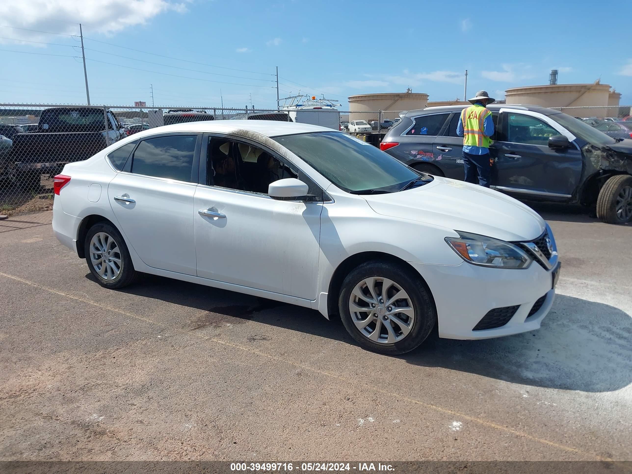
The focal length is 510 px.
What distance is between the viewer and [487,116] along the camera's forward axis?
7715mm

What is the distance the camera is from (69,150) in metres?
11.5

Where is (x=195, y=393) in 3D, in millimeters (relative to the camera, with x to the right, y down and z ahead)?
(-791, 1028, 3352)

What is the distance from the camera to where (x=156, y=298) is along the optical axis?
5.10 metres

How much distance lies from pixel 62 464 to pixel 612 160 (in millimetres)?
7891

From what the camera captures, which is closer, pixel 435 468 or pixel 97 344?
pixel 435 468

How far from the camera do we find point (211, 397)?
3.30 m

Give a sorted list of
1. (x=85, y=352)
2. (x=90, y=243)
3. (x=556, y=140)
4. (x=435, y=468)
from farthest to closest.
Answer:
(x=556, y=140)
(x=90, y=243)
(x=85, y=352)
(x=435, y=468)

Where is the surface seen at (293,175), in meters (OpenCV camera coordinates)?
(-0.19, -0.51, 4.29)

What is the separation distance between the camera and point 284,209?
405 cm

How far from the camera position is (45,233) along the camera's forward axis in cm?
809

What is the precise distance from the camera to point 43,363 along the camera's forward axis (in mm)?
3828

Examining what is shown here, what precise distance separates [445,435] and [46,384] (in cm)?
267

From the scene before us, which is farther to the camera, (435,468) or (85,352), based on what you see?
(85,352)

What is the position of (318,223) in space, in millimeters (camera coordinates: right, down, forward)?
(21, -101, 3885)

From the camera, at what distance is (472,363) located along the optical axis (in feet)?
12.0

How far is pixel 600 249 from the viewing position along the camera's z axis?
6387mm

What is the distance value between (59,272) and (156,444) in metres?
3.89

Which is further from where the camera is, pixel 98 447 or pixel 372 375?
pixel 372 375

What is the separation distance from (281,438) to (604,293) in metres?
3.61

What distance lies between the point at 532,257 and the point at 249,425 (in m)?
2.19

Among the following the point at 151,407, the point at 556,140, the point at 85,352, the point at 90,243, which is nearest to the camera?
the point at 151,407

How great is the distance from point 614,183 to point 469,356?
17.3 feet
